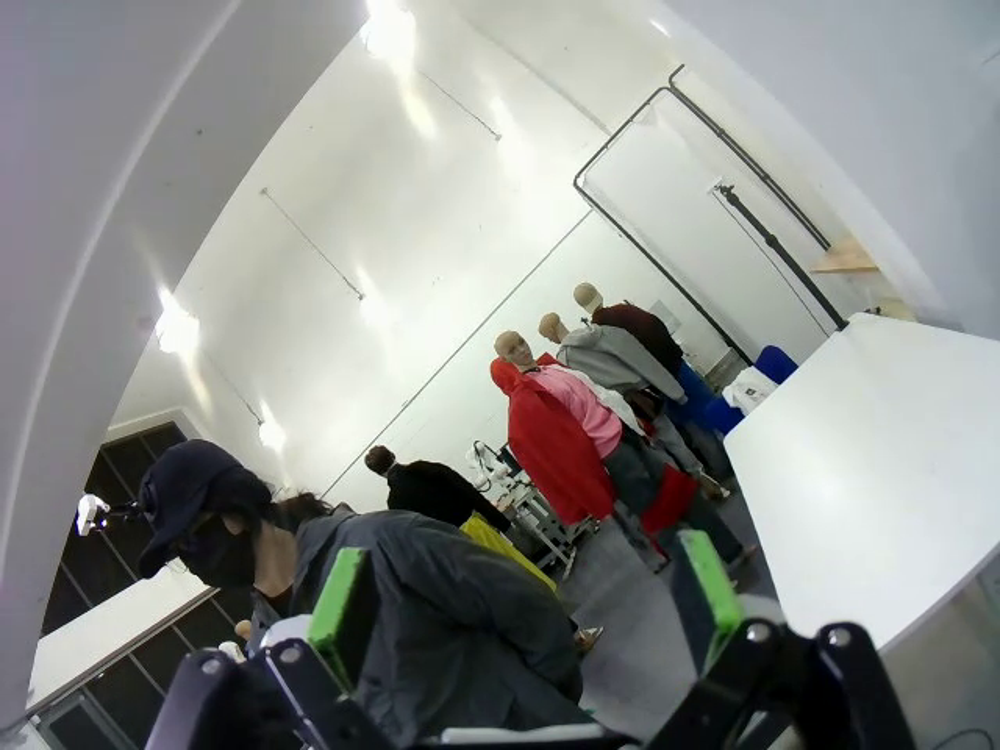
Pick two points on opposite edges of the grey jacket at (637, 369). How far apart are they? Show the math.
Physical size ≈ 77.1 cm
Edges: (567, 334), (683, 392)
Apparent size = √((683 − 567)² + (392 − 334)²) = 130 px
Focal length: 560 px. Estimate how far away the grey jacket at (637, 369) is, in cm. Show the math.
Depth = focal length × physical size / apparent size = 560 × 77.1 / 130 = 332.1 cm
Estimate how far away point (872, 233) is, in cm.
116.7
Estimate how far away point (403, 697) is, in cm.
71.6
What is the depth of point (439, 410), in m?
5.66
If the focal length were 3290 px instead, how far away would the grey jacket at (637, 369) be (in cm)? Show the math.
Depth = focal length × physical size / apparent size = 3290 × 77.1 / 130 = 1951.2 cm
